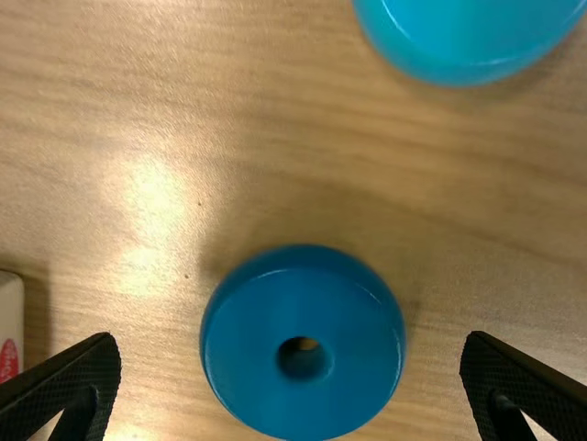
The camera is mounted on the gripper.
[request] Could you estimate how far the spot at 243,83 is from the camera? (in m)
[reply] approximately 0.111 m
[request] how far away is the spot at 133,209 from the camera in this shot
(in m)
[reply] approximately 0.122 m
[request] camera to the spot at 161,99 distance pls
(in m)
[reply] approximately 0.113 m
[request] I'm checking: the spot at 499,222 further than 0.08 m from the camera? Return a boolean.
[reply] true
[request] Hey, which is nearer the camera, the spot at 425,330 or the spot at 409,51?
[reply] the spot at 409,51
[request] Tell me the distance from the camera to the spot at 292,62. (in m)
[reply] approximately 0.109 m
